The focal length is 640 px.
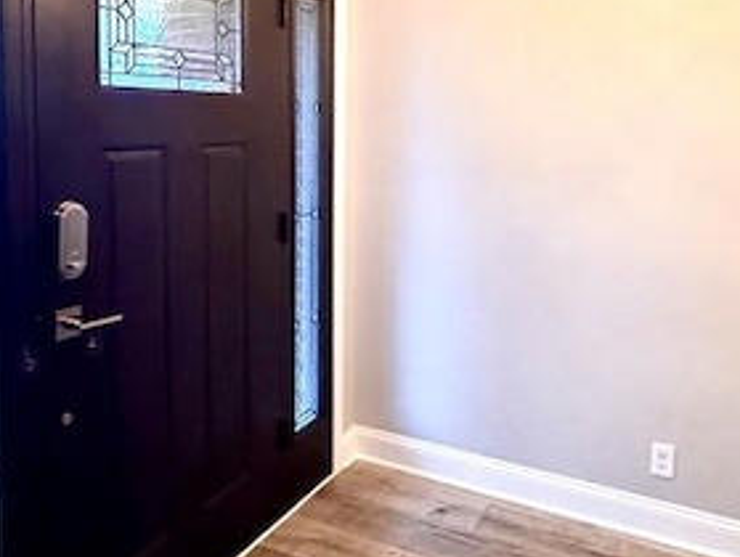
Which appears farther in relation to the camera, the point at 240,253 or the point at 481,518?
the point at 481,518

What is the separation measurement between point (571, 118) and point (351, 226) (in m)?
1.00

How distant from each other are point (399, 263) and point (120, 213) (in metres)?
1.23

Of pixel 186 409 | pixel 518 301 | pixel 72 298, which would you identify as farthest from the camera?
pixel 518 301

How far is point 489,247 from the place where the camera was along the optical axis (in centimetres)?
246

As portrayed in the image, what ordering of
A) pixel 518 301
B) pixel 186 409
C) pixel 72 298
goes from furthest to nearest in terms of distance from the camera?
pixel 518 301, pixel 186 409, pixel 72 298

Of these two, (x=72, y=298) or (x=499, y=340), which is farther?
(x=499, y=340)

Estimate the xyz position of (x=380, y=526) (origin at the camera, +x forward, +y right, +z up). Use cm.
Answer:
(252, 6, -84)

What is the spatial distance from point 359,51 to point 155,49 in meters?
1.00

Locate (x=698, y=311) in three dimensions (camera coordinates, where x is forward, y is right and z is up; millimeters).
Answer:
(2125, 1108, -92)

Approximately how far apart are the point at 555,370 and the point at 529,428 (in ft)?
0.85

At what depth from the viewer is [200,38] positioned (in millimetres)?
1856

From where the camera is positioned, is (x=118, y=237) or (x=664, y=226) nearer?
(x=118, y=237)

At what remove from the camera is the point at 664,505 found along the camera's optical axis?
2.34 meters

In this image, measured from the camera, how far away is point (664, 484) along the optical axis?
2.33m

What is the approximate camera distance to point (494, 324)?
2.52m

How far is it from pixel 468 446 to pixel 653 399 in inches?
30.0

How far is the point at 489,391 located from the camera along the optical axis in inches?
102

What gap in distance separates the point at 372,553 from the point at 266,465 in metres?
0.46

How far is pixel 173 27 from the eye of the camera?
1.77 m

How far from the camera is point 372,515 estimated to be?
8.47 feet

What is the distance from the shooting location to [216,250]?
2049mm

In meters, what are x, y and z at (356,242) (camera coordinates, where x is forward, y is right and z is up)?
(2.72, -0.04, 0.18)
